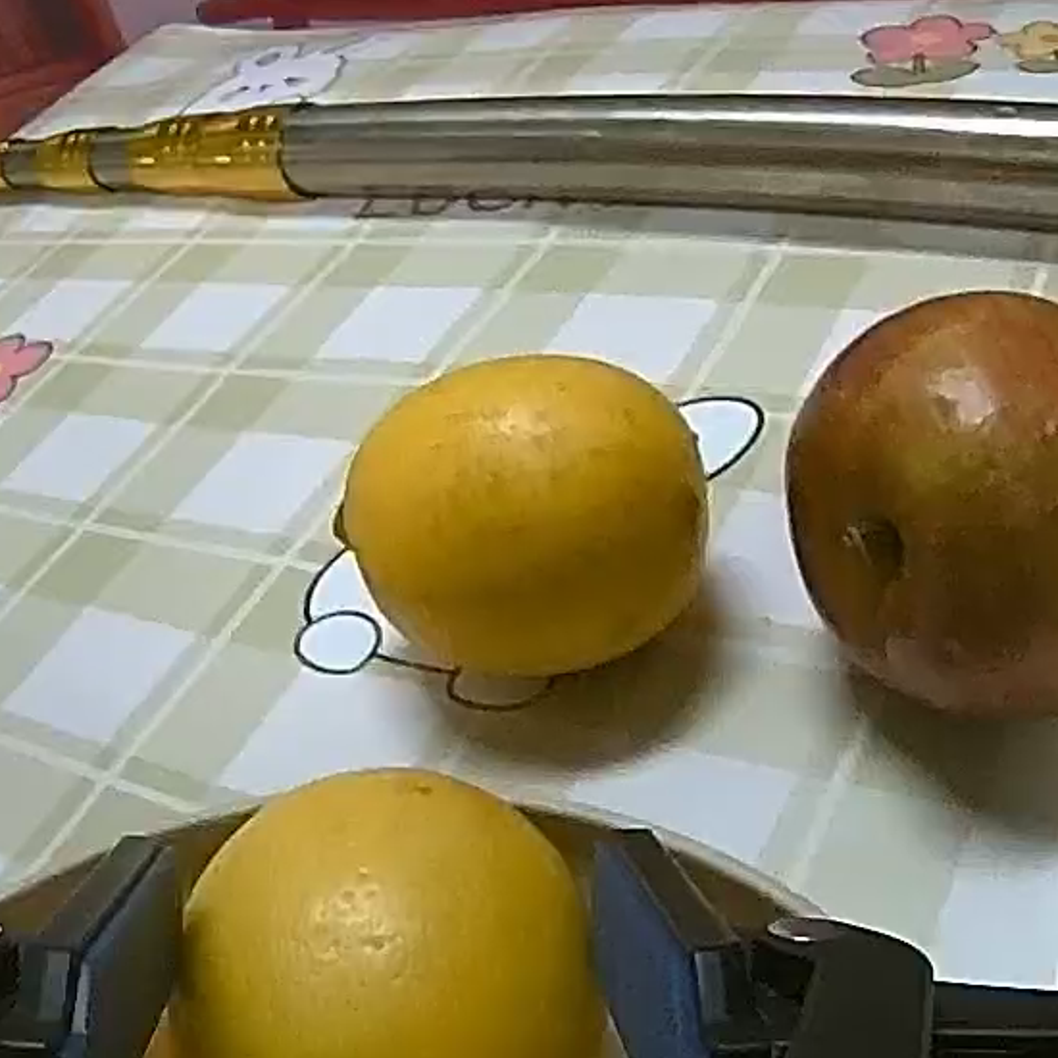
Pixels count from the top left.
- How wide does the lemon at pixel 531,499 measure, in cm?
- In reality, the lemon at pixel 531,499 is 6 centimetres wide.
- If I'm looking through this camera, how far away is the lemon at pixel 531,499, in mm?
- The lemon at pixel 531,499 appears at a camera distance of 229 millimetres.
